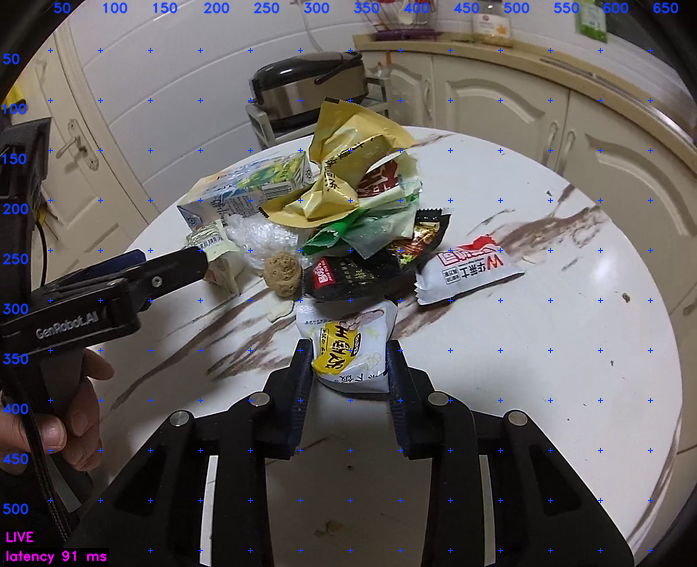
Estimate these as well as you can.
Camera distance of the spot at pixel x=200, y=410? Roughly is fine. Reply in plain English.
Along the camera's viewing axis, the spot at pixel x=200, y=410 is 121 millimeters out.
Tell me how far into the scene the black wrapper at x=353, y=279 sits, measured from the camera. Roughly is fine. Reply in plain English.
The distance from the camera to the black wrapper at x=353, y=279 is 135 millimeters.
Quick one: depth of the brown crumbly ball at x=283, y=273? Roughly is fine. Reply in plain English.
The brown crumbly ball at x=283, y=273 has a depth from the camera of 147 millimeters.
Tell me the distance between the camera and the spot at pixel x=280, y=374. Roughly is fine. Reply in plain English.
From the viewpoint of this photo, the spot at pixel x=280, y=374 is 94 millimeters away.
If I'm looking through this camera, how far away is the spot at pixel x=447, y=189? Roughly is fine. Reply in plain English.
In camera coordinates, the spot at pixel x=447, y=189 has a depth of 196 millimeters.
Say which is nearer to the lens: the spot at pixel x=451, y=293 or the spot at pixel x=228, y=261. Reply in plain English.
The spot at pixel x=451, y=293 and the spot at pixel x=228, y=261 differ in depth, and the closer of them is the spot at pixel x=451, y=293.
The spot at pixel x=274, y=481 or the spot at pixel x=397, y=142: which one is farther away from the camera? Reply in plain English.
Seen from the camera, of the spot at pixel x=274, y=481 and the spot at pixel x=397, y=142 the further one is the spot at pixel x=397, y=142.
